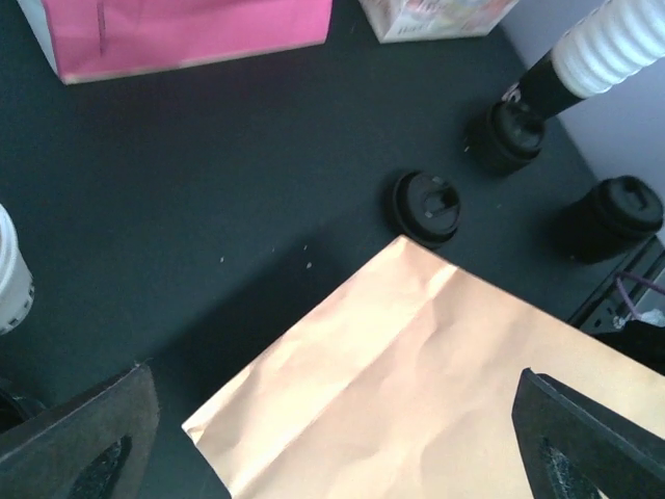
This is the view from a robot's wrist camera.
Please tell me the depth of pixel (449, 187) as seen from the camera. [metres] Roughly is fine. 0.44
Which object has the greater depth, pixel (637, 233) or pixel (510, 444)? pixel (637, 233)
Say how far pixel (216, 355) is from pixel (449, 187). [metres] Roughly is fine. 0.29
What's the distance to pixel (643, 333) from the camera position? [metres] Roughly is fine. 0.40
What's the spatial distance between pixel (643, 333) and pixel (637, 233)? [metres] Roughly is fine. 0.14
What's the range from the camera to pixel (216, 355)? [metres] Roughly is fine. 0.33
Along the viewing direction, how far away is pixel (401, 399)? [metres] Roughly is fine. 0.25
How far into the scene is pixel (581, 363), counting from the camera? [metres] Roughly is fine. 0.25
